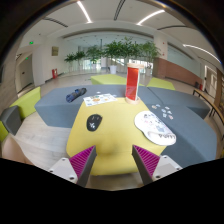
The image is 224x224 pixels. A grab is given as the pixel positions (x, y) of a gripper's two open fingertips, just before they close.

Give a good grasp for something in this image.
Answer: [[85, 121], [102, 124]]

